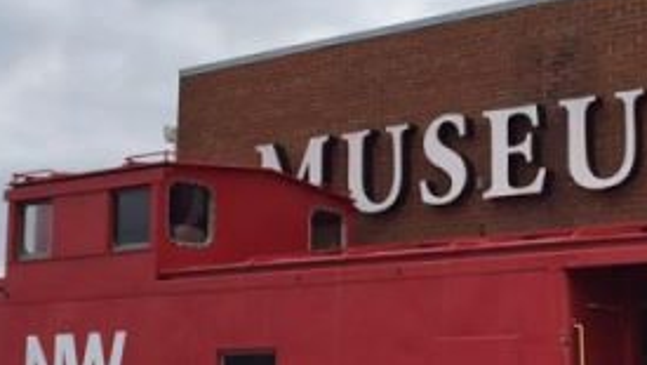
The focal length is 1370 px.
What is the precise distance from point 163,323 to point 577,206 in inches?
191

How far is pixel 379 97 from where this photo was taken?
1612 cm

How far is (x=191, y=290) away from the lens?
444 inches

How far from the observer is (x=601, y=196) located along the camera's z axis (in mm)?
13901

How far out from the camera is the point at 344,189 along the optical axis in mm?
16215

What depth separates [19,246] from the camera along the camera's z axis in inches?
504

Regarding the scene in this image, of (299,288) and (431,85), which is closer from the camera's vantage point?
(299,288)

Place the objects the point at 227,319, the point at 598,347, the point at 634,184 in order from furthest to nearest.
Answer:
the point at 634,184 → the point at 227,319 → the point at 598,347

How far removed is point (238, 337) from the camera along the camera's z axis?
10872 mm

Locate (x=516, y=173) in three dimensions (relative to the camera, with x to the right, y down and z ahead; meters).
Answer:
(2.06, -0.10, 14.61)

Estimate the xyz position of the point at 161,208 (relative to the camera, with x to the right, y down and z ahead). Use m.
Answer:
(-1.37, 0.22, 11.74)

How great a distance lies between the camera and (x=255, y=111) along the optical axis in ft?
57.4

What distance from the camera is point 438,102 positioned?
15549 mm

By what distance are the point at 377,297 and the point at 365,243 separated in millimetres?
5696

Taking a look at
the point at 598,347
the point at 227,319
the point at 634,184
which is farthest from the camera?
the point at 634,184

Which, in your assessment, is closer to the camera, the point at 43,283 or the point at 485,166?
the point at 43,283

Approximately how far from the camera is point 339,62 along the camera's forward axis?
16.6 meters

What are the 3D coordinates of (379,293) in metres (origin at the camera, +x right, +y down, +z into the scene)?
(0.42, 0.81, 10.09)

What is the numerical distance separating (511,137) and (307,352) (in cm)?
511

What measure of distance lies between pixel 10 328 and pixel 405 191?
4928 millimetres

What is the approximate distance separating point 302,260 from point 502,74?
5.12 m

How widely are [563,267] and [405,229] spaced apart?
661cm

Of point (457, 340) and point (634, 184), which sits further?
point (634, 184)
